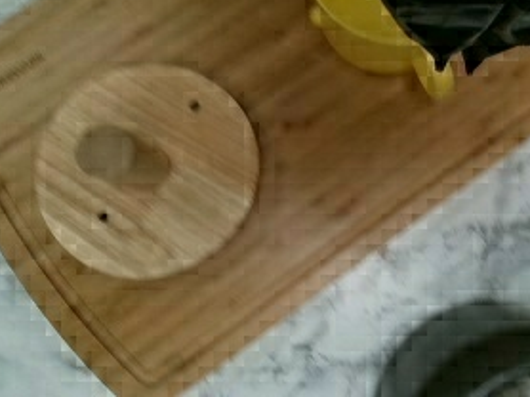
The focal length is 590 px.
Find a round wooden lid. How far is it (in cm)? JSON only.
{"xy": [147, 165], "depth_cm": 34.3}
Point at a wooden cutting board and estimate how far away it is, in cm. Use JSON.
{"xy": [183, 2], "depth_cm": 42.8}
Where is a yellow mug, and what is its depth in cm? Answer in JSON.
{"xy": [366, 39], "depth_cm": 34.6}
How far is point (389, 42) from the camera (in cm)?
35.0
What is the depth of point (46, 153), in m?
0.384
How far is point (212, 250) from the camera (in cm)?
37.3
